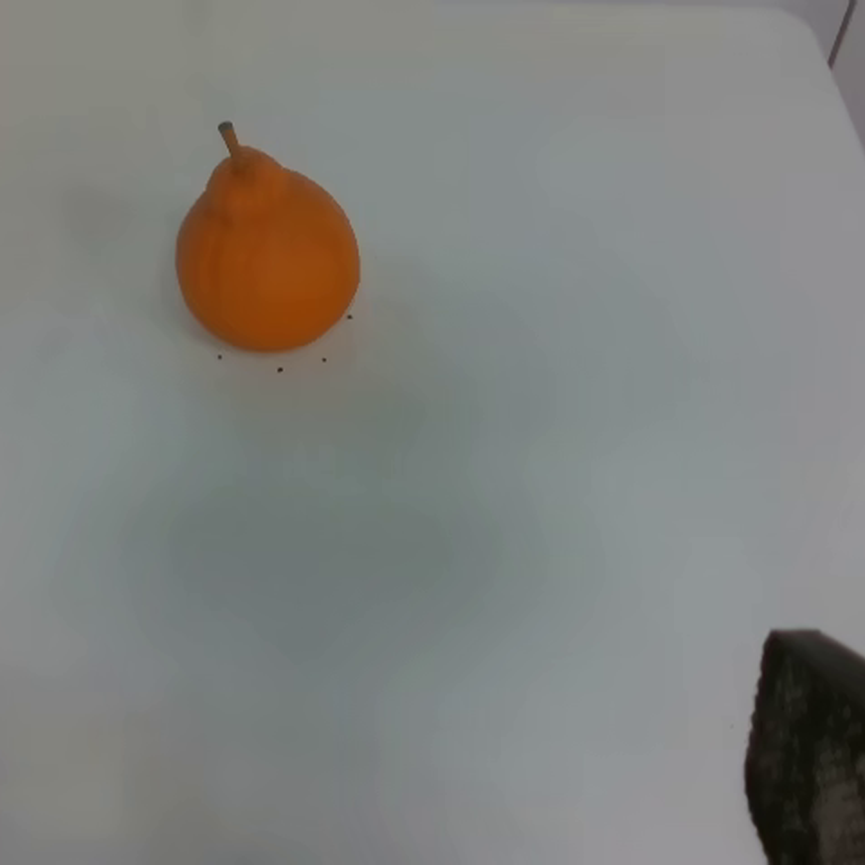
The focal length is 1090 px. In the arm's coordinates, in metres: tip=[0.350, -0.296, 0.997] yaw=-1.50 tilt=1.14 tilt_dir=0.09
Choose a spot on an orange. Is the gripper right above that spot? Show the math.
Orange: pixel (267, 253)
Where the gripper would land: below the image
Error right in the image: about -0.021 m
Error up in the image: about 0.303 m
Image right, in the arm's axes = (cos(yaw), sin(yaw)) = (cos(-1.50), sin(-1.50)) = (0.071, -0.997)
Image up, in the arm's axes = (-sin(yaw), cos(yaw)) = (0.997, 0.071)
Move = error right * image right + error up * image up = -0.021 * (0.071, -0.997) + 0.303 * (0.997, 0.071) = (0.301, 0.042) m
Goal = tip + move = (0.350, -0.296) + (0.301, 0.042) = (0.651, -0.254) m
Length of the move = sqrt(0.301^2 + 0.042^2) = 0.304 m
Lined up (within 0.02 m)? 0.304 >= 0.02, so no
